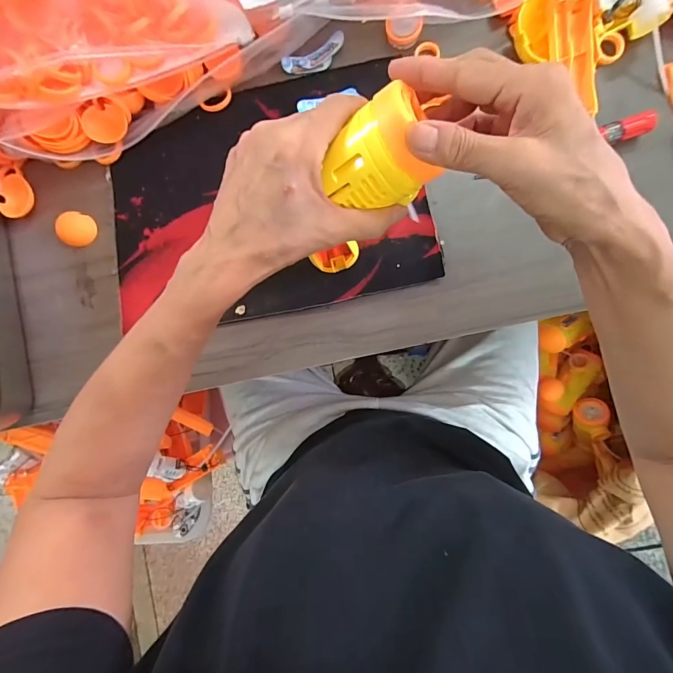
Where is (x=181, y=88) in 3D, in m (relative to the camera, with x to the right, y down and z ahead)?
(-0.153, -0.245, 0.363)

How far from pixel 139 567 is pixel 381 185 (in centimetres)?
60.4

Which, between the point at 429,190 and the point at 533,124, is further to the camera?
the point at 429,190

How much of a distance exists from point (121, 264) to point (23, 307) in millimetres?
115

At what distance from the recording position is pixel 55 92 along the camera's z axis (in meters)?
0.333

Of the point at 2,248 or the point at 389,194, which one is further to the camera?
the point at 2,248

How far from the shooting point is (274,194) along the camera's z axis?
210 mm

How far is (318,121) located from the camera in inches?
8.26

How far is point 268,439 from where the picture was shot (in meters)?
0.470

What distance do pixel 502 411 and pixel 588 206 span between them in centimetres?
33.7

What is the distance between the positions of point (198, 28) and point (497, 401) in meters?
0.507

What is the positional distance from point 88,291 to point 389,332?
0.313m

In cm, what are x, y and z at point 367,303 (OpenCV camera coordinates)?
(3.1, -3.3, 35.9)

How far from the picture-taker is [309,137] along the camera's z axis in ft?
0.679

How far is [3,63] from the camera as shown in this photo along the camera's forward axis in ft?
1.083

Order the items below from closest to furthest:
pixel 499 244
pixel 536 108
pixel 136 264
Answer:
pixel 536 108 → pixel 499 244 → pixel 136 264

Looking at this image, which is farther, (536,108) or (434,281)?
(434,281)

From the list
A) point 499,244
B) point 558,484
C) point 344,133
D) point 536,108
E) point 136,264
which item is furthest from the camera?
point 558,484

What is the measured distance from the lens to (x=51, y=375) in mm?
389

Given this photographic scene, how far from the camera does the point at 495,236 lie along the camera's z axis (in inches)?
13.37

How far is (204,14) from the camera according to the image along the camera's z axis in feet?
1.084

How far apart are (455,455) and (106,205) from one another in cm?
43.1

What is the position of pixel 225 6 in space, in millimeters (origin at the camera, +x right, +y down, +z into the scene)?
(-99, -294, 328)
